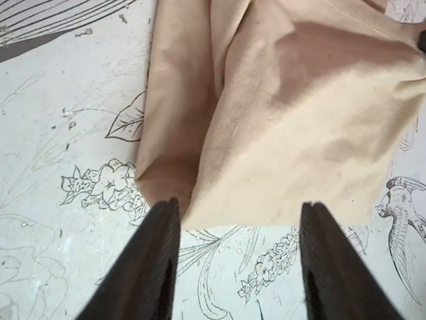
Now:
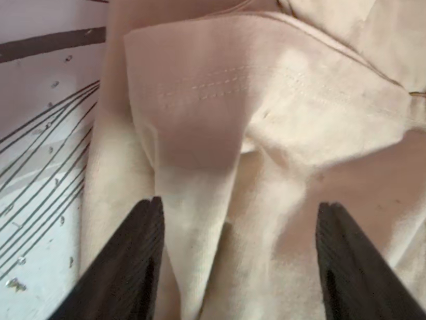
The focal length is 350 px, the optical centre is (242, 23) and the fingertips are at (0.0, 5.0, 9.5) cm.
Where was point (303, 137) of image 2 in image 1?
[295, 3]
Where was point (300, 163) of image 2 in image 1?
[292, 14]
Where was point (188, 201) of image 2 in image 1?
out of view
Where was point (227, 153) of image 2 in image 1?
out of view
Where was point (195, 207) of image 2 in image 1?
out of view
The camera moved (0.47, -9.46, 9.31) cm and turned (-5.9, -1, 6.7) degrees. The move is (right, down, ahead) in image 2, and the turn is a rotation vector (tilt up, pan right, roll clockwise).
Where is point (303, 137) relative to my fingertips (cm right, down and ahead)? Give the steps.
In image 1: (295, 3)
Lens distortion: small
Without the rotation = (295, 3) rotated by (5.9, 1, -6.7) degrees = (297, -40)
Parallax in y = -40 - 137 = -177 px
Pixels from centre = -40 - 23 = -63 px
Depth = (focal length · move down - pixels from centre · move ahead) / parallax = (350 · (-9.46) - (-63) · 9.31) / (-177) = (-3311 - (-586.53)) / (-177) = -2724.47 / (-177) = 15.4 cm
Right of the camera ≈ 2.7 cm
Down from the camera ≈ 4.7 cm
Offset = (right, down, depth) - fingertips = (2.7, 4.7, 15.4) - (0.0, 5.0, 9.5) = (2.7, -0.3, 5.9) cm
Between the fingers? no
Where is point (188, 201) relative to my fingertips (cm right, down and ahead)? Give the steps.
In image 1: out of view, so can't triangulate
Depth by eye ≈ 11.7 cm
Right of the camera ≈ -1.8 cm
Down from the camera ≈ 5.6 cm
Offset = (right, down, depth) - fingertips = (-1.8, 5.6, 11.7) - (0.0, 5.0, 9.5) = (-1.8, 0.6, 2.2) cm
Between the fingers? no
